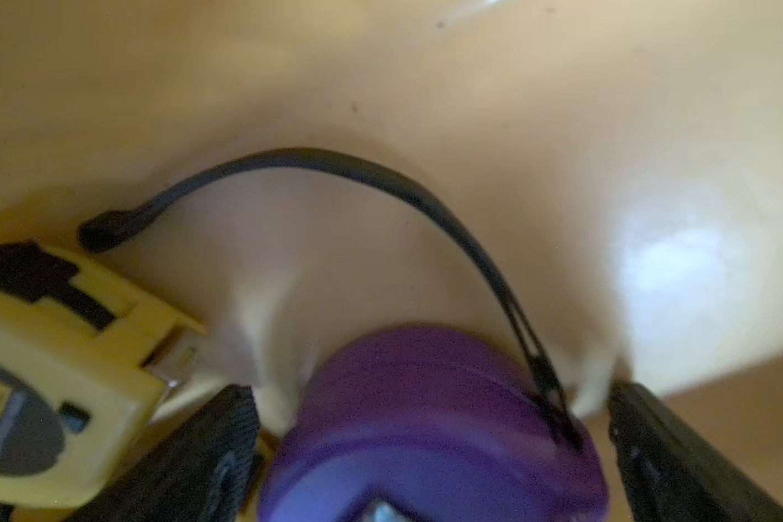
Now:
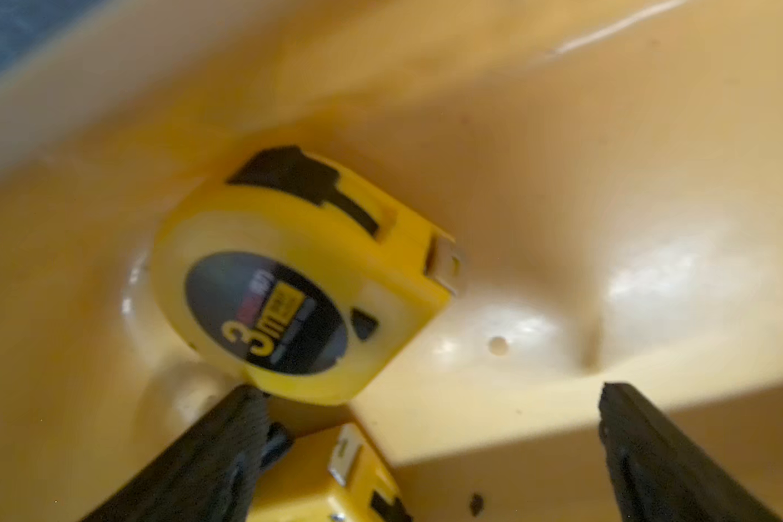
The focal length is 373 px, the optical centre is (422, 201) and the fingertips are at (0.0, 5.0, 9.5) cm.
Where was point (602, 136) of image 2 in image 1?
[505, 116]
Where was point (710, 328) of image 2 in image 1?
[639, 323]
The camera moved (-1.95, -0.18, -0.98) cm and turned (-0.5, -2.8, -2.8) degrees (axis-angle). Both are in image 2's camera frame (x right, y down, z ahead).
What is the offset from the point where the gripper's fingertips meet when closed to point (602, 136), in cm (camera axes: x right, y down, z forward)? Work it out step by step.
Match in image 1: (505, 116)
Lens distortion: small
Without the rotation = (505, 116) rotated by (0.5, 2.8, 2.8) degrees = (529, 116)
Parallax in x = 529 - 602 = -73 px
Pixels from centre = 529 - 422 = 107 px
Depth = (focal length * move right - pixels from centre * move ahead) / parallax = (373 * (-1.95) - 107 * (-0.98)) / (-73) = (-727.35 - (-104.86)) / (-73) = -622.49 / (-73) = 8.5 cm
Right of the camera = (x - centre x) * depth / focal length = (602 - 422) * 8.5 / 373 = 4.1 cm
Down from the camera = (y - centre y) * depth / focal length = (136 - 201) * 8.5 / 373 = -1.5 cm
From the fingertips = (right, down, depth) - fingertips = (4.1, -1.5, 8.5) - (0.0, 5.0, 9.5) = (4.1, -6.5, -1.0) cm
Would closing now pinch that exact spot? no
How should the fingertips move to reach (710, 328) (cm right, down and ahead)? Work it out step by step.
Match in image 1: (639, 323)
Lens distortion: small
Without the rotation = (639, 323) rotated by (0.5, 2.8, 2.8) degrees = (657, 334)
Parallax in x = 657 - 710 = -53 px
Pixels from centre = 657 - 422 = 235 px
Depth = (focal length * move right - pixels from centre * move ahead) / parallax = (373 * (-1.95) - 235 * (-0.98)) / (-53) = (-727.35 - (-230.3)) / (-53) = -497.05 / (-53) = 9.4 cm
Right of the camera ~ 7.3 cm
Down from the camera ~ 3.0 cm
From the fingertips = (right, down, depth) - fingertips = (7.3, 3.0, 9.4) - (0.0, 5.0, 9.5) = (7.3, -2.0, -0.1) cm
Would closing now pinch that exact spot? no
